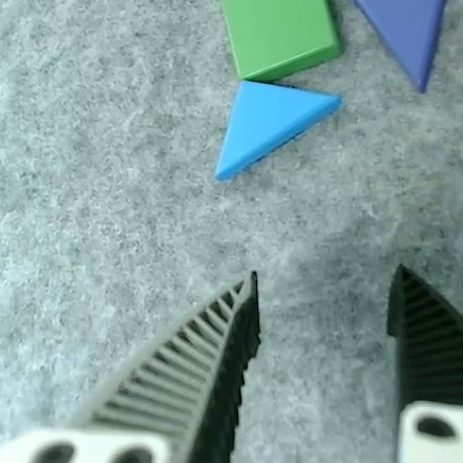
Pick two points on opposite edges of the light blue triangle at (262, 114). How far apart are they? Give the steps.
True size ~ 2.5 cm
Endpoints: (241, 81), (282, 145)
Size in the image = sqrt((282 - 241)**2 + (145 - 81)**2) = 76 px
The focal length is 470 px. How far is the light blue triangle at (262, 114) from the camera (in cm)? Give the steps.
Distance from the camera = focal length * true size / size in the image = 470 * 2.5 / 76 = 15.5 cm
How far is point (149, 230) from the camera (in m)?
0.161
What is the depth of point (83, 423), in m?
0.081
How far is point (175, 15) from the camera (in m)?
0.173
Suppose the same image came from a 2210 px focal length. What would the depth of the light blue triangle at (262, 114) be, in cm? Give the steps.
Distance from the camera = focal length * true size / size in the image = 2210 * 2.5 / 76 = 72.7 cm
